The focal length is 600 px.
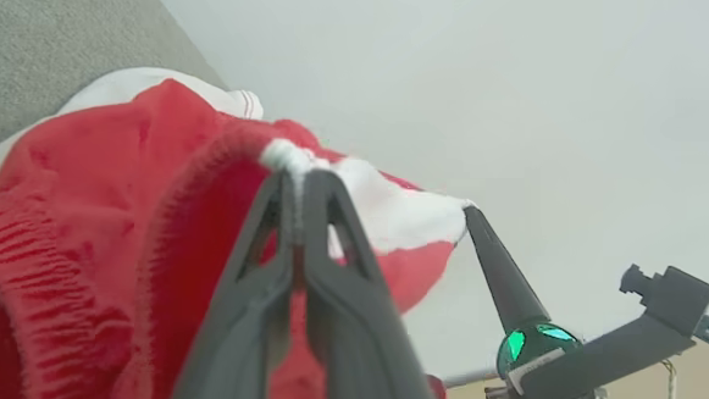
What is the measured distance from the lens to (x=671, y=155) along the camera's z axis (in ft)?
2.524

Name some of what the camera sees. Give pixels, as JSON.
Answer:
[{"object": "garment", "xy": [60, 297]}]

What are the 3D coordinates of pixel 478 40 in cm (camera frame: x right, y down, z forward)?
(12.6, -16.1, 60.1)

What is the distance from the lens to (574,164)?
2.516 feet

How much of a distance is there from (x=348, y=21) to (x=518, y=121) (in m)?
0.258

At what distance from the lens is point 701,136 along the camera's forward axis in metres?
0.764

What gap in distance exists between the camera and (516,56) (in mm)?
626

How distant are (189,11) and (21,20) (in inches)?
11.97

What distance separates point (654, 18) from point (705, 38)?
74 mm

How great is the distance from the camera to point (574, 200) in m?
0.815

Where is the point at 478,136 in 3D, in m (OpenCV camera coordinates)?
(0.146, -0.076, 0.708)

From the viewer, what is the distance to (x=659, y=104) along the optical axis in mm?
717

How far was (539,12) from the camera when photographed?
589 mm

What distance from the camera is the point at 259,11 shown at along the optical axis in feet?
1.705
